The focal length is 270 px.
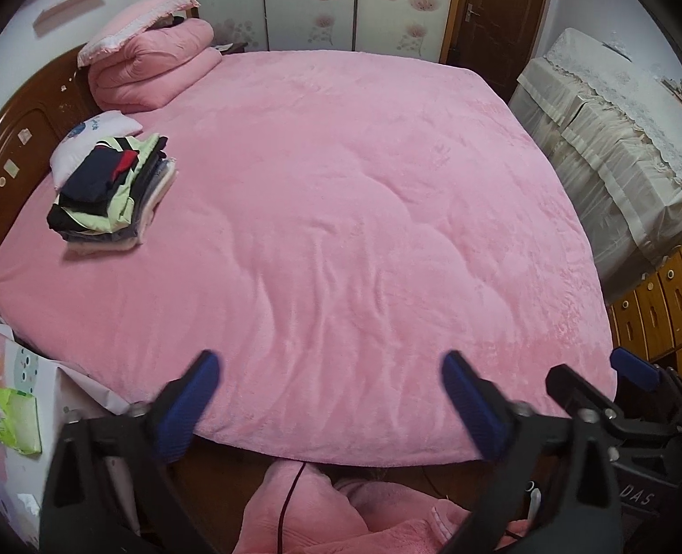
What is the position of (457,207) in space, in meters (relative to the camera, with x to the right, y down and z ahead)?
(0.309, -0.184, 0.644)

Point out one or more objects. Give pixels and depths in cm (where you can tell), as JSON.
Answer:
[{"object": "white small pillow", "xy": [92, 134]}, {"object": "wooden headboard", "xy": [26, 134]}, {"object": "pink bed cover", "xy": [339, 214], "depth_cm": 59.6}, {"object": "thin black cable", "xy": [290, 492]}]

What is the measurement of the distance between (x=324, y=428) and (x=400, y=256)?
37.0 cm

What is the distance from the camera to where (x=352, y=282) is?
0.521 metres

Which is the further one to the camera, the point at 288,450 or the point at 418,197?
the point at 418,197

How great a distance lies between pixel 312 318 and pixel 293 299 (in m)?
0.054

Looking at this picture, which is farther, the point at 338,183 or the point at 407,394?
the point at 338,183

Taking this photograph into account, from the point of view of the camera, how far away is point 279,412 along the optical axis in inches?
16.25

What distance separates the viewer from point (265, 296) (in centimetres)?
50.7

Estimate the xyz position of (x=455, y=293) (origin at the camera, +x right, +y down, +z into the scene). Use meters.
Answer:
(0.239, 0.034, 0.521)

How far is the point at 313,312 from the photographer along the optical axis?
0.490m

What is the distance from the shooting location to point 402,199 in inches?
25.11

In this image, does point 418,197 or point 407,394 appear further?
point 418,197

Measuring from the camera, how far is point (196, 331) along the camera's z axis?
1.510 ft

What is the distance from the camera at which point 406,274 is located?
53.3cm

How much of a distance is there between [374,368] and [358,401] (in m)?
0.066

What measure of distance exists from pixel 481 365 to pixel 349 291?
0.306 metres

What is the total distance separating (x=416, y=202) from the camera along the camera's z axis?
63.6 centimetres
